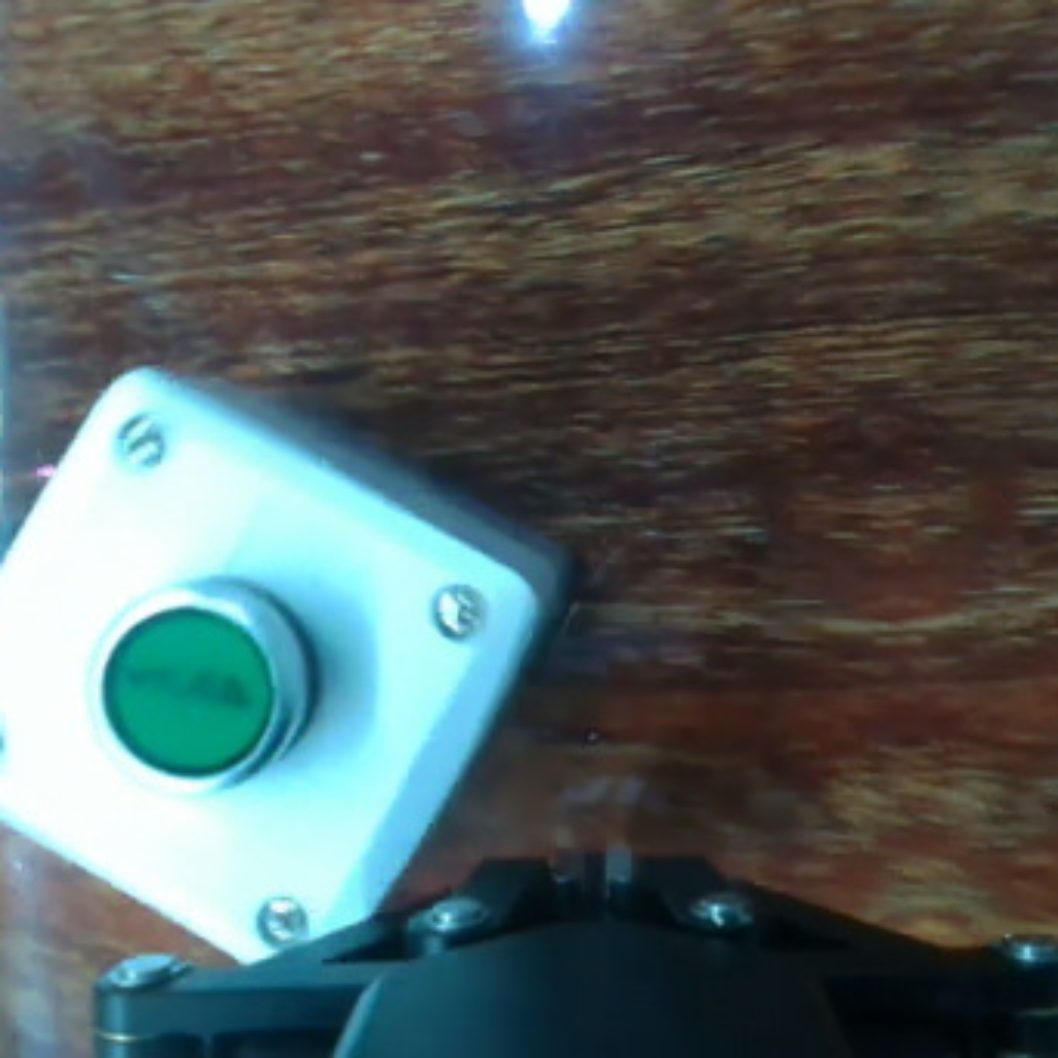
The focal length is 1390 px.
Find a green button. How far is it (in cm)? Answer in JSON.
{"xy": [190, 691], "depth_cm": 19.5}
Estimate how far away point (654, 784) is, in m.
0.277
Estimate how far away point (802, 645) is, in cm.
27.5
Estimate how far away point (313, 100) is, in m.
0.279
